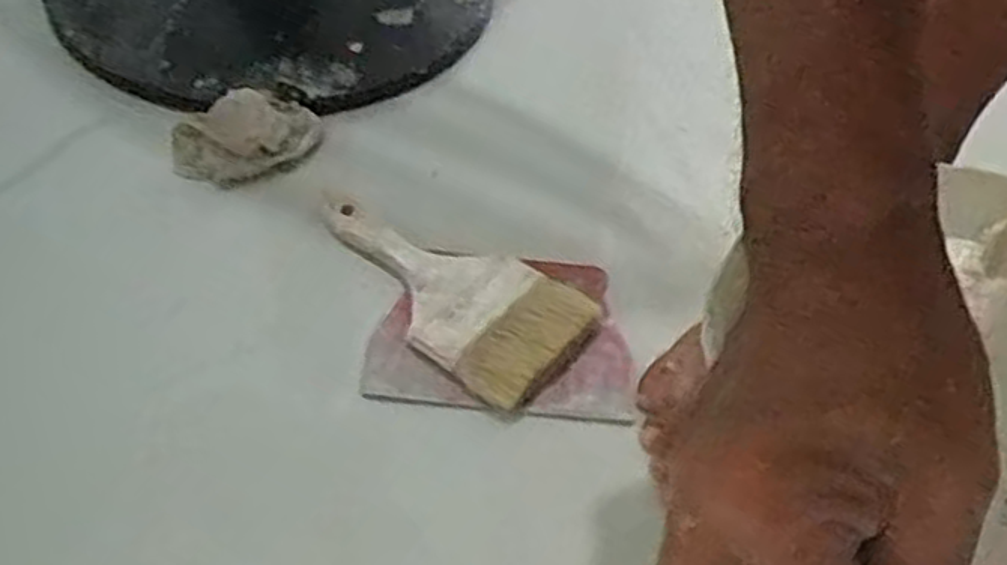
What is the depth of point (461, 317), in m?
0.665
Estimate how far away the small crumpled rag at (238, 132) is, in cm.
74.8
